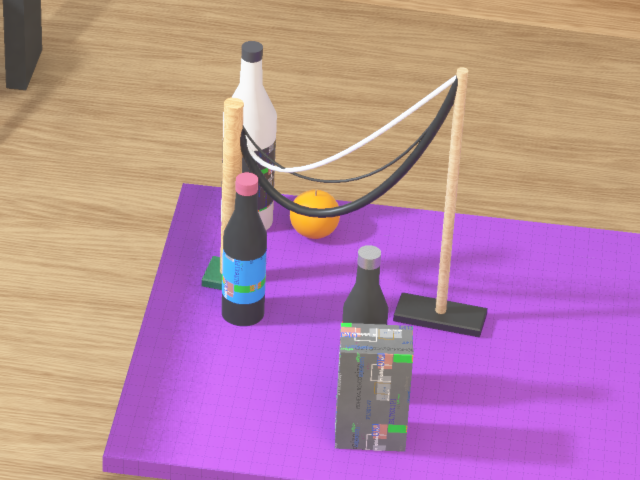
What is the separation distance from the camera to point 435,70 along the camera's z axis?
5471 millimetres

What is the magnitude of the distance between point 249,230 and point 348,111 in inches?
73.78

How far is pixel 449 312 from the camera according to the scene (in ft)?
11.794

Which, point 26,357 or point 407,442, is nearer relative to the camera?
point 407,442

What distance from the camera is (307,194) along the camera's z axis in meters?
3.716

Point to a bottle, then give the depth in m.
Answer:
(244,257), 3.501 m

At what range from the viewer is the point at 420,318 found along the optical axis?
358.2cm

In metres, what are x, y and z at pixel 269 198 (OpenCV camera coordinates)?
(-0.073, -0.060, 3.723)

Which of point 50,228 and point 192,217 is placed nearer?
point 192,217

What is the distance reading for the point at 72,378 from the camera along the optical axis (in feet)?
15.176

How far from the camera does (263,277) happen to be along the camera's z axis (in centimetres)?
354.4

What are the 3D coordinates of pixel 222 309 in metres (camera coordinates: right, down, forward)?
(-0.136, 0.097, 3.583)

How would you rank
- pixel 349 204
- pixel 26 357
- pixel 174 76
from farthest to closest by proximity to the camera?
pixel 174 76 → pixel 26 357 → pixel 349 204

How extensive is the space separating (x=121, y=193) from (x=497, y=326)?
5.324 feet

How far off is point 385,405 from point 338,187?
5.959ft

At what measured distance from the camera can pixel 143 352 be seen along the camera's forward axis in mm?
3521

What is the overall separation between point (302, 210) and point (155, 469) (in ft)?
1.423

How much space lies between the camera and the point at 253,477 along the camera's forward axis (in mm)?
3341
